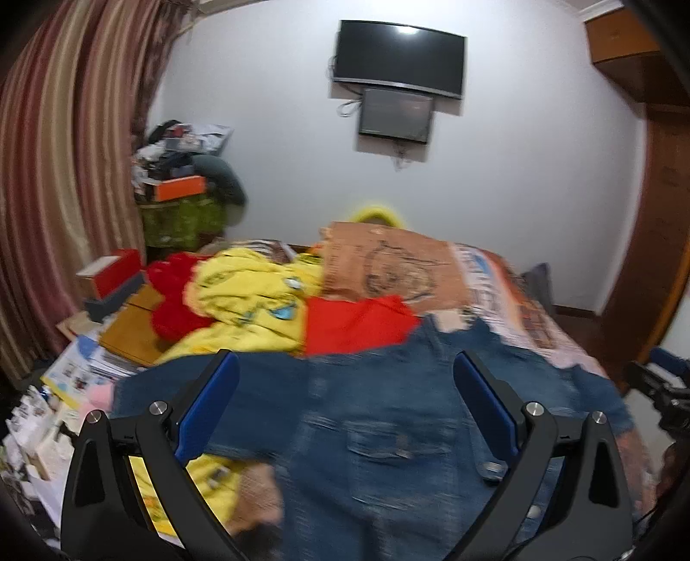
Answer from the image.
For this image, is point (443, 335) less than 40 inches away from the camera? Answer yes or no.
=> yes
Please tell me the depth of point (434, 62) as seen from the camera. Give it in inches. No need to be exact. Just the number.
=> 41
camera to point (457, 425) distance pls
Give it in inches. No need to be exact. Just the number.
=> 11
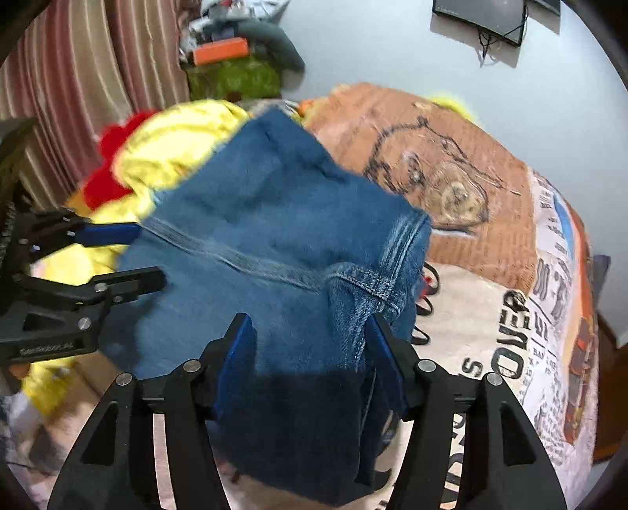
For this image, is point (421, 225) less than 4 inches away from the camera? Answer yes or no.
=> no
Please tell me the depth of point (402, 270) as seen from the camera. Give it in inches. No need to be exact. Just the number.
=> 5
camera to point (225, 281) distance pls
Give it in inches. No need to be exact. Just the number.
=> 6
